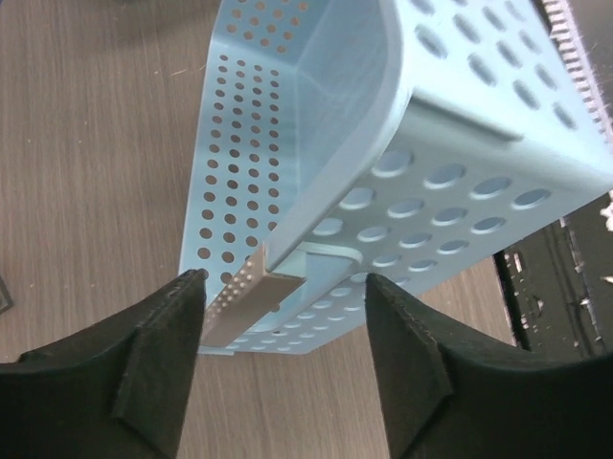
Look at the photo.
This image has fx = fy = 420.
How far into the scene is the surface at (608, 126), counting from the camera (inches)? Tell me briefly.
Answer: Measured from the camera, the surface at (608, 126) is 15.5 in away.
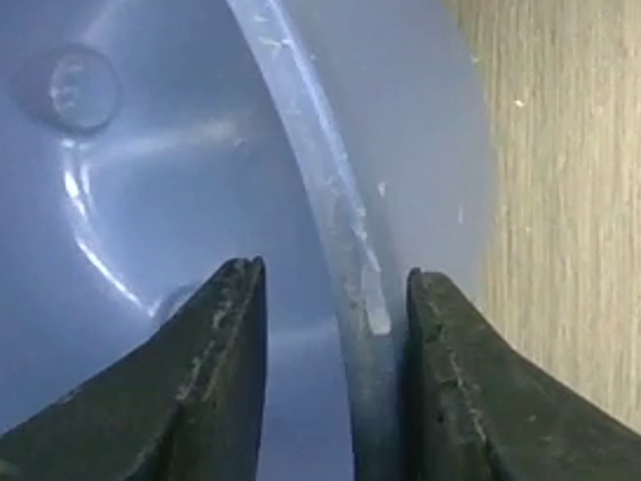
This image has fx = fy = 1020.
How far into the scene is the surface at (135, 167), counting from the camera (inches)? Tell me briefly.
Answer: Measured from the camera, the surface at (135, 167) is 12.3 in away.
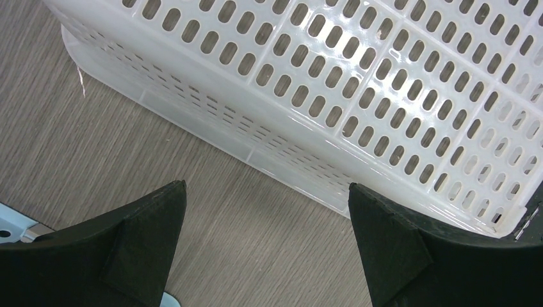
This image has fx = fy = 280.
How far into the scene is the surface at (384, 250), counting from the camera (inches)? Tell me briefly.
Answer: Measured from the camera, the surface at (384, 250) is 4.0 in away.
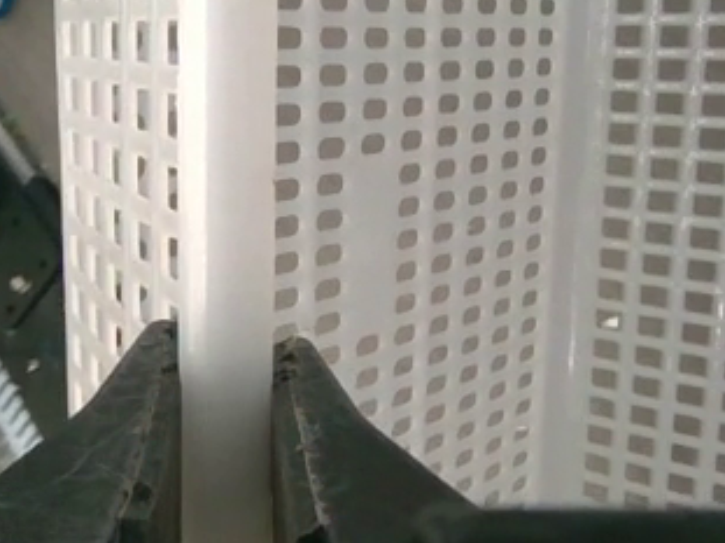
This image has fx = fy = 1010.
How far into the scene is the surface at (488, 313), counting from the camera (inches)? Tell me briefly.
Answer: Measured from the camera, the surface at (488, 313) is 12.0 in away.
